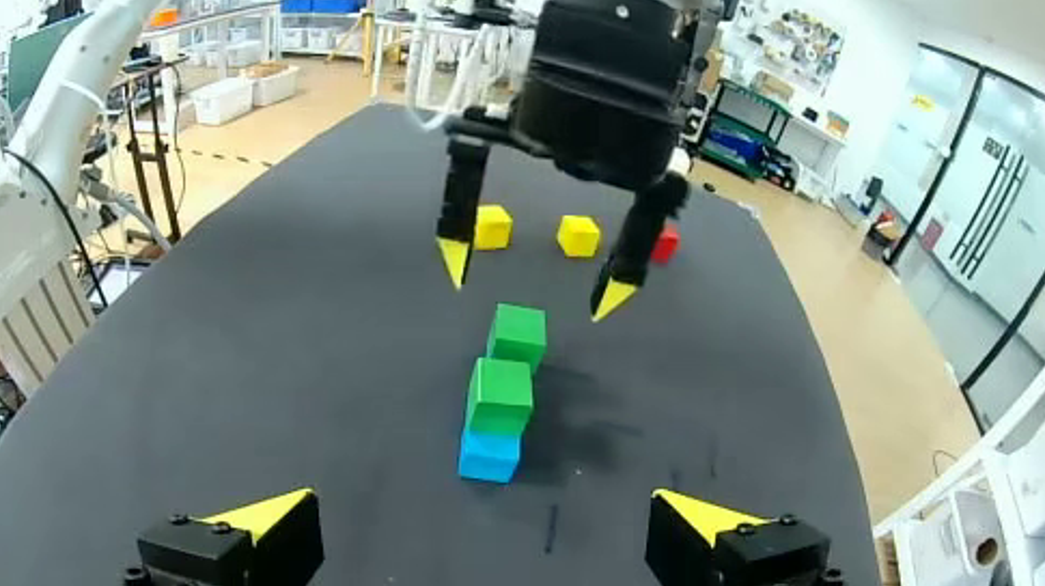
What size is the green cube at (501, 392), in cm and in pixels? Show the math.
Real size ≈ 3.9 cm
Edge pixels: (497, 433), (505, 360)
Size in pixels = √((505 - 497)² + (433 - 360)²) = 73 px
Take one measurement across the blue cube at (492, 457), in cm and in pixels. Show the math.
Real size ≈ 3.2 cm
Edge pixels: (459, 453), (517, 460)
Size in pixels = √((517 - 459)² + (460 - 453)²) = 58 px
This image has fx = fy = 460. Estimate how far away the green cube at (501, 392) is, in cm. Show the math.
Distance = focal length · real size / size in pixels = 460 · 3.9 / 73 = 24.6 cm
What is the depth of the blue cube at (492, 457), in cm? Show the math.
Distance = focal length · real size / size in pixels = 460 · 3.2 / 58 = 25.4 cm
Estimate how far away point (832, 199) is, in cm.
349.4
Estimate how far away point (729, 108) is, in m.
3.378
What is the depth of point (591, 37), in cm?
16.2
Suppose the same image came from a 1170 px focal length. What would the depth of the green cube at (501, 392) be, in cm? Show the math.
Distance = focal length · real size / size in pixels = 1170 · 3.9 / 73 = 62.5 cm
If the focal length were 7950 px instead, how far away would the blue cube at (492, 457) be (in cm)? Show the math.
Distance = focal length · real size / size in pixels = 7950 · 3.2 / 58 = 438.6 cm
